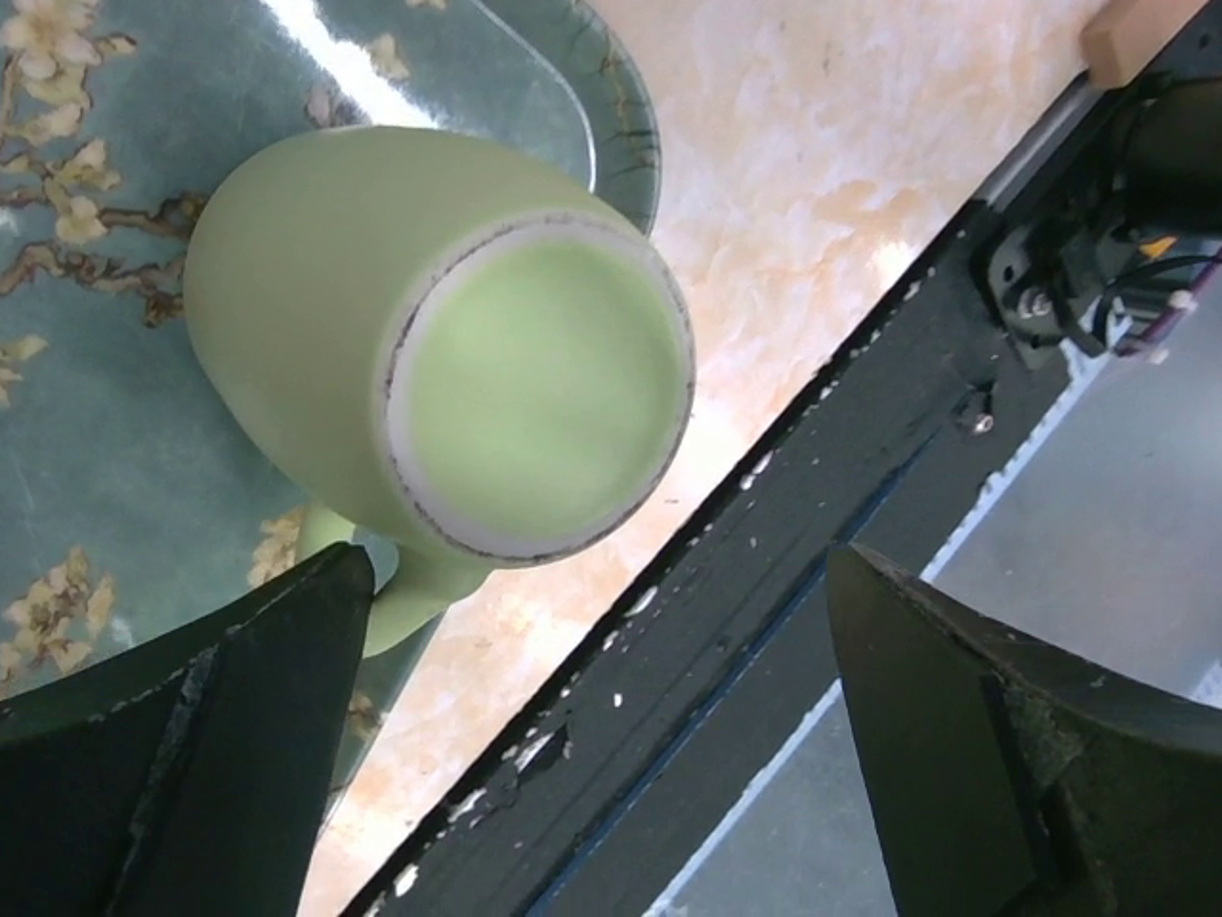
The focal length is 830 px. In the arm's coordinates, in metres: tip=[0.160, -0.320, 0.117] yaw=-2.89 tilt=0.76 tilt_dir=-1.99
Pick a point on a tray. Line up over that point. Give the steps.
Tray: pixel (33, 505)
Spot straight below the gripper: (415, 437)
Error right in the picture ≈ -0.091 m
Error up in the picture ≈ -0.002 m
Picture right, in the arm's axes = (cos(yaw), sin(yaw)) = (cos(-2.89), sin(-2.89)) = (-0.969, -0.249)
Picture up, in the arm's axes = (-sin(yaw), cos(yaw)) = (0.249, -0.969)
Move = error right · picture right + error up · picture up = -0.091 · (-0.969, -0.249) + (-0.002) · (0.249, -0.969) = (0.088, 0.025) m
Goal = tip + move = (0.160, -0.320) + (0.088, 0.025) = (0.248, -0.295) m
Distance to move = √(0.088² + 0.025²) = 0.091 m
Lined up before moving (within 0.02 m)? 0.091 ≥ 0.02, so no
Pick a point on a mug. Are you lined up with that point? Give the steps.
Mug: pixel (443, 339)
Spot straight below the gripper: (415, 437)
Error right in the picture ≈ -0.030 m, ignoring height (the point only appears right of the landing spot because of the viewpoint)
Error up in the picture ≈ 0.045 m
Picture right, in the arm's axes = (cos(yaw), sin(yaw)) = (cos(-2.89), sin(-2.89)) = (-0.969, -0.249)
Picture up, in the arm's axes = (-sin(yaw), cos(yaw)) = (0.249, -0.969)
Move = error right · picture right + error up · picture up = -0.030 · (-0.969, -0.249) + 0.045 · (0.249, -0.969) = (0.040, -0.036) m
Goal = tip + move = (0.160, -0.320) + (0.040, -0.036) = (0.200, -0.356) m
Distance to move = √(0.040² + (-0.036)²) = 0.054 m
Lined up (within 0.02 m)? 0.054 ≥ 0.02, so no
